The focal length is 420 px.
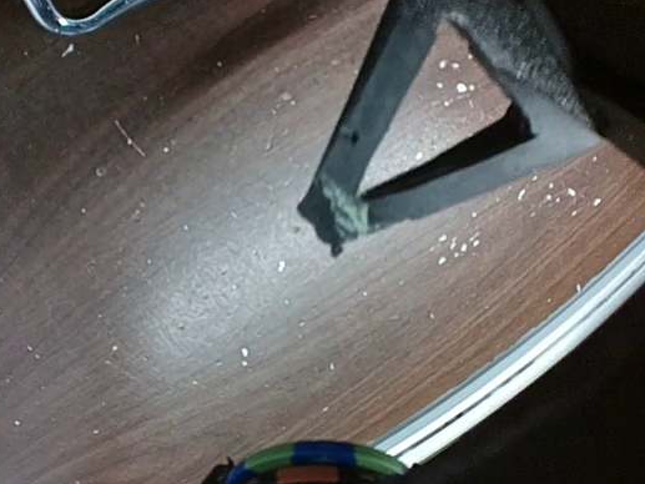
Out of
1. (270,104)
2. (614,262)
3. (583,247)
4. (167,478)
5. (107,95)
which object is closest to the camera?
(107,95)

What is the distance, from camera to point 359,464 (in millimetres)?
64

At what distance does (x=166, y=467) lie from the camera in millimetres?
222

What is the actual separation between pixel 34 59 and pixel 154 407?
0.587 feet

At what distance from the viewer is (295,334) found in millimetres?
212

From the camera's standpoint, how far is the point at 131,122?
0.149m

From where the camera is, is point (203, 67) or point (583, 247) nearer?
point (203, 67)

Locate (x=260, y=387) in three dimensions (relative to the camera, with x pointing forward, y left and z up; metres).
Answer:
(0.218, 0.034, -0.079)

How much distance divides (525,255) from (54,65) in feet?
0.878

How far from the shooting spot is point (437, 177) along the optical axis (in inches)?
3.96

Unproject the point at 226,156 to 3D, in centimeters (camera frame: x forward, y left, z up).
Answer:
(16.6, 3.9, 3.5)

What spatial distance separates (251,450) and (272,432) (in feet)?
0.067

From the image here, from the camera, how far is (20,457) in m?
0.187

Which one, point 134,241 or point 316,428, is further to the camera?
point 316,428

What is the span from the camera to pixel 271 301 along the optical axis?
7.85 inches

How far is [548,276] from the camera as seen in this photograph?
0.851 feet

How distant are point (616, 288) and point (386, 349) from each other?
22.3 centimetres

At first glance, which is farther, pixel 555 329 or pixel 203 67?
pixel 555 329

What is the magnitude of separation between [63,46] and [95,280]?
0.327ft

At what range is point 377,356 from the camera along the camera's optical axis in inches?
9.29

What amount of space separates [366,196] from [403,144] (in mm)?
95

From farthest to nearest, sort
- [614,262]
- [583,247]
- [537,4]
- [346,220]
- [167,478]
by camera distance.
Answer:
1. [614,262]
2. [583,247]
3. [167,478]
4. [346,220]
5. [537,4]

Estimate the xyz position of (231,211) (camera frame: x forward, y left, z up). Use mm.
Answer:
(176, 39, 13)
